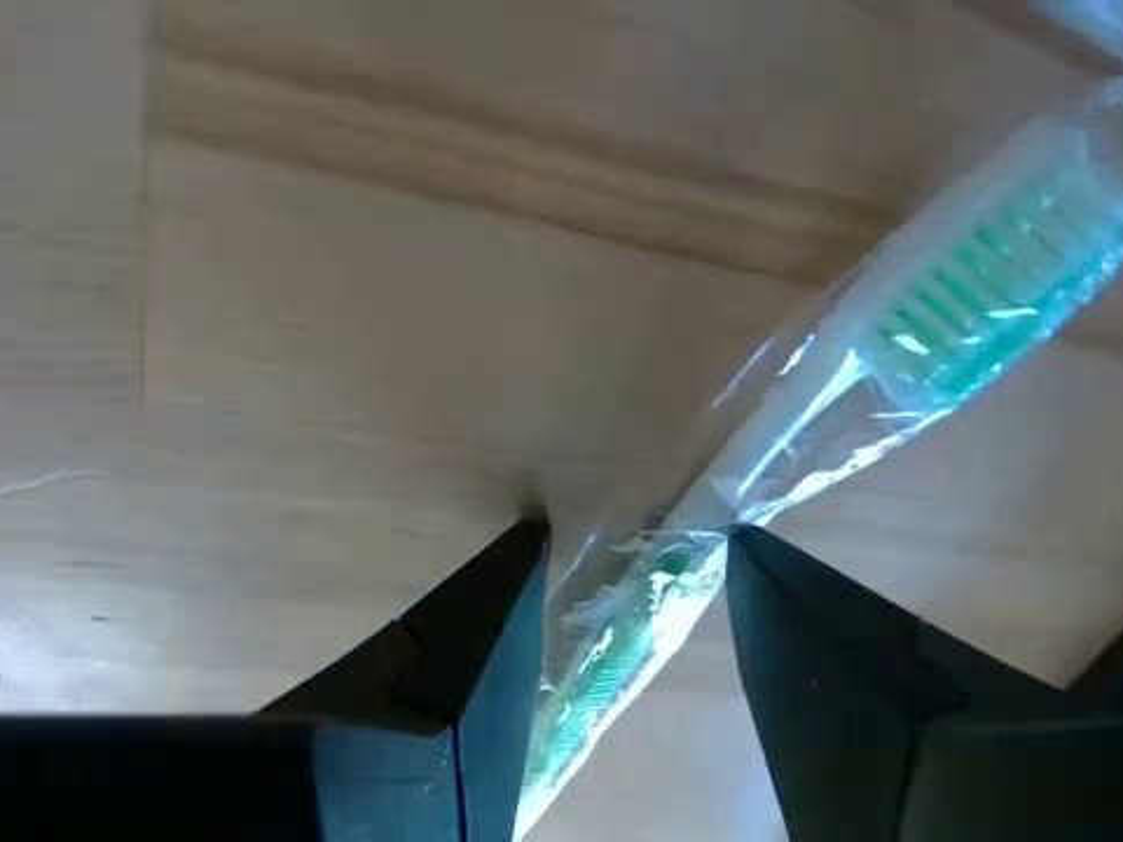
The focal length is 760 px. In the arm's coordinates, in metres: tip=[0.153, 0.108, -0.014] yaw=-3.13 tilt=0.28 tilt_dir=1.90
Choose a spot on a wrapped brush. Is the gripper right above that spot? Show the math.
Wrapped brush: pixel (859, 387)
Where the gripper would land: (653, 559)
Offset right in the picture ≈ 0.020 m
Offset up in the picture ≈ 0.034 m
Picture right, in the arm's axes = (cos(yaw), sin(yaw)) = (cos(-3.13), sin(-3.13)) = (-1.000, -0.012)
Picture up, in the arm's axes = (-sin(yaw), cos(yaw)) = (0.012, -1.000)
Move = offset right * picture right + offset up * picture up = 0.020 * (-1.000, -0.012) + 0.034 * (0.012, -1.000) = (-0.020, -0.034) m
Target = tip + move = (0.153, 0.108) + (-0.020, -0.034) = (0.133, 0.074) m
Distance to move = sqrt((-0.020)^2 + (-0.034)^2) = 0.039 m
Lined up (within 0.02 m)? 0.039 >= 0.02, so no
